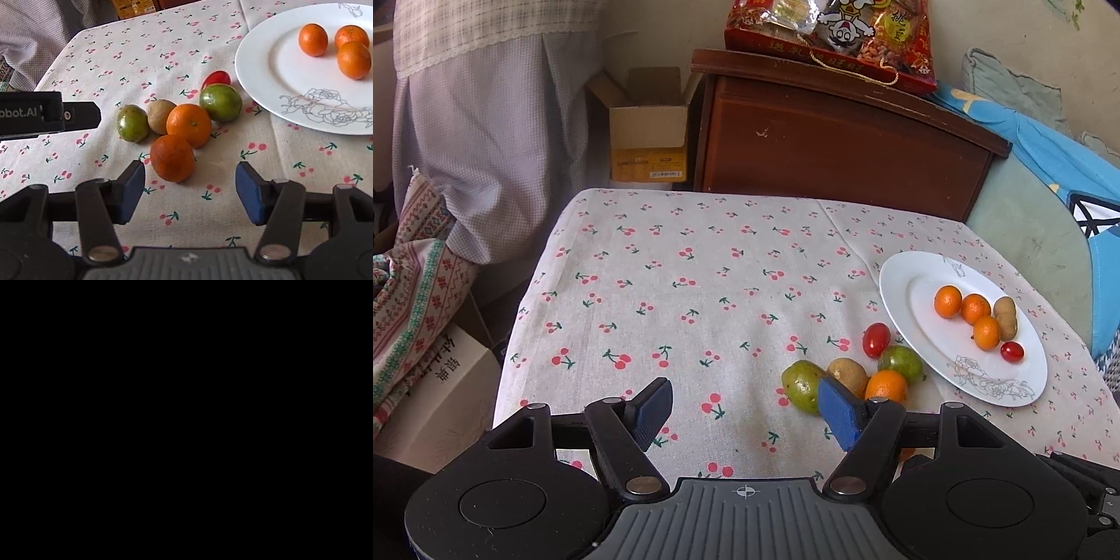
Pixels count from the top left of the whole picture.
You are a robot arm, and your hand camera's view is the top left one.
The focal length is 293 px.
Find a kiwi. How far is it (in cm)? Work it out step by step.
Location: (160, 115)
Edges: (153, 131), (163, 99)
Size in pixels = sqrt((163 - 153)^2 + (131 - 99)^2) = 34 px
Actual size: about 2.6 cm
Distance = focal length * actual size / size in pixels = 293 * 2.6 / 34 = 22.4 cm
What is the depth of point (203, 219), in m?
0.164
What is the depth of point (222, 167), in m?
0.193
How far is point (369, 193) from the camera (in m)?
0.140
